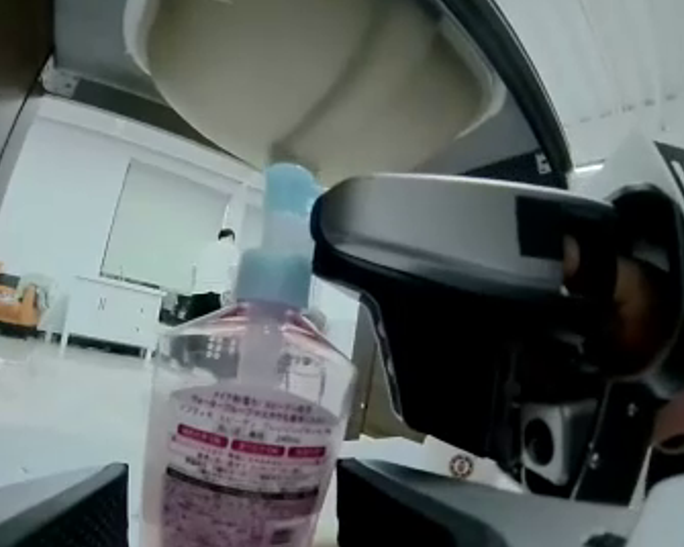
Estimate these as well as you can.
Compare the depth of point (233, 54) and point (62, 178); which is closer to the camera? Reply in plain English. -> Out of point (233, 54) and point (62, 178), closest to the camera is point (233, 54).
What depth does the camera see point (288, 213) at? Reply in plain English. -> In this image, the depth of point (288, 213) is roughly 0.4 ft.
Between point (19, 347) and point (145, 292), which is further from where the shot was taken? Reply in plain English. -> Between point (145, 292) and point (19, 347), the greater distance from the camera belongs to point (145, 292).
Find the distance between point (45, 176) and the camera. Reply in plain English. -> In this image, the depth of point (45, 176) is roughly 8.0 ft.
